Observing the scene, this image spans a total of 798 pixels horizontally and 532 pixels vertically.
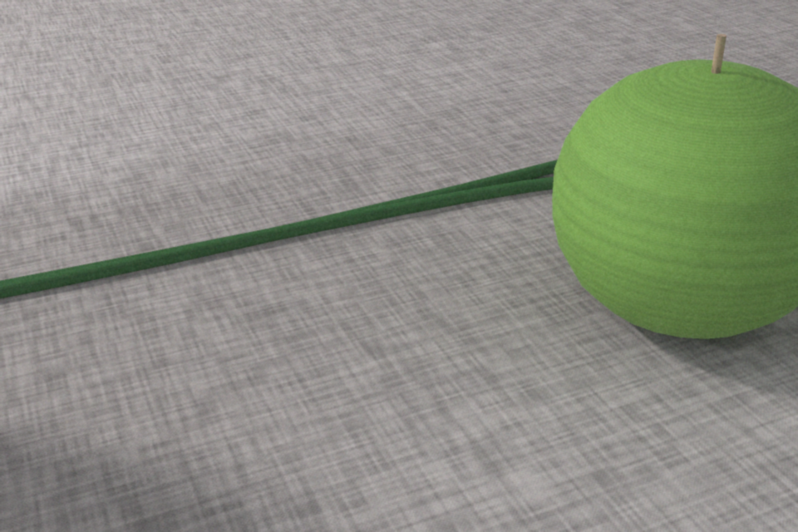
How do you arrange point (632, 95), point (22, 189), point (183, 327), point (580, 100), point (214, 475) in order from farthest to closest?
1. point (580, 100)
2. point (22, 189)
3. point (183, 327)
4. point (632, 95)
5. point (214, 475)

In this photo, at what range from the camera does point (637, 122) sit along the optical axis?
0.256 m

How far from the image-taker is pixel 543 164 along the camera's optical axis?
384mm

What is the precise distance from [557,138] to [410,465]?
0.213 metres

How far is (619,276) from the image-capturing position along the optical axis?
0.860ft

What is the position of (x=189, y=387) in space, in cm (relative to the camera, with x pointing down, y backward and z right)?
(3.4, -27.3, -5.8)

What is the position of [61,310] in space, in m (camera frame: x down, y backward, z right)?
(0.014, -0.308, -0.107)

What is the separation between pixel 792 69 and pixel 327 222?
0.275 m

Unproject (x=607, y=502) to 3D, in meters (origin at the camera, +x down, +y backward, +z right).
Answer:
(0.056, -0.232, 0.050)

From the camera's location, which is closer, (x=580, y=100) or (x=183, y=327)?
(x=183, y=327)

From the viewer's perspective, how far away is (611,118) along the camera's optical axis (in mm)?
264

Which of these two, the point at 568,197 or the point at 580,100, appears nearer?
the point at 568,197

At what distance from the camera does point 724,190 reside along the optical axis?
0.243m

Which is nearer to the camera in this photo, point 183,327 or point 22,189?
point 183,327

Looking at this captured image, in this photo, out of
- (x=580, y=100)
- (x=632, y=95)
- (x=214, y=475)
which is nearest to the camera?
(x=214, y=475)

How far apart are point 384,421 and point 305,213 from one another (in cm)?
12.4

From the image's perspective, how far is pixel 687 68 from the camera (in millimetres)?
268

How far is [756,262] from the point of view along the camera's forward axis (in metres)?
0.247

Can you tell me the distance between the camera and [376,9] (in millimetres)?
589

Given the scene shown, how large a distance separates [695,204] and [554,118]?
0.654 feet

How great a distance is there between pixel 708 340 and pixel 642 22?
1.040 ft

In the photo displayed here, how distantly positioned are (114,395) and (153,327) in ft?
0.109

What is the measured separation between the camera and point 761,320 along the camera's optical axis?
0.265 meters
